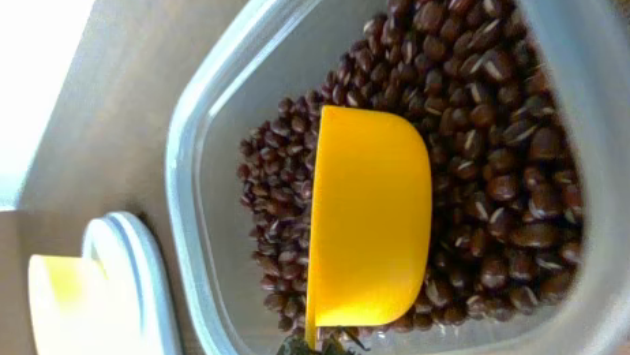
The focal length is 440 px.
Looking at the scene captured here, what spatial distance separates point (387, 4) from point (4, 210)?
1.20m

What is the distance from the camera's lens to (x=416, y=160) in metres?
0.11

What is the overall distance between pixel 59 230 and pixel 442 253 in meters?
0.74

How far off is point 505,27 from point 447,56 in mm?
17

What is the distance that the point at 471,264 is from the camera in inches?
4.66

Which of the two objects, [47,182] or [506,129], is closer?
[506,129]

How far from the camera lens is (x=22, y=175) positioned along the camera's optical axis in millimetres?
919

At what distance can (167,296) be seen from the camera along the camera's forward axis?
0.37 m

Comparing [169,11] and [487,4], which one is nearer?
[487,4]

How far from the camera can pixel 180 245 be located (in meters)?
0.18

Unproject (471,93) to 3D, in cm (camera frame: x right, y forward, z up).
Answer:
(4.1, 11.6, 2.2)

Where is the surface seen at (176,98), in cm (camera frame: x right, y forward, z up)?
(-11.1, 35.8, 6.2)

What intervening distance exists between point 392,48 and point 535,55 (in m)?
0.04

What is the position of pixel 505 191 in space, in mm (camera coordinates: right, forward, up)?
(46, 107, -4)

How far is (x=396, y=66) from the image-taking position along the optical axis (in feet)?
0.44

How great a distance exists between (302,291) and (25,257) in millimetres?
1065

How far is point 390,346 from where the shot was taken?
13.1 centimetres

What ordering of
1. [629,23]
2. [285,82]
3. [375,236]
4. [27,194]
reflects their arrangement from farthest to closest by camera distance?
[27,194], [285,82], [629,23], [375,236]

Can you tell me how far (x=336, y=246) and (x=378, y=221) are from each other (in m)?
0.01

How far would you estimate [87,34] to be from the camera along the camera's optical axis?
21.38 inches

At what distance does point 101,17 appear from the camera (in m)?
0.50

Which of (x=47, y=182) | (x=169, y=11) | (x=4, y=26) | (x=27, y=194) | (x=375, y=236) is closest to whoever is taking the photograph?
(x=375, y=236)

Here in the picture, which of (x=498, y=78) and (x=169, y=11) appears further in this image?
(x=169, y=11)
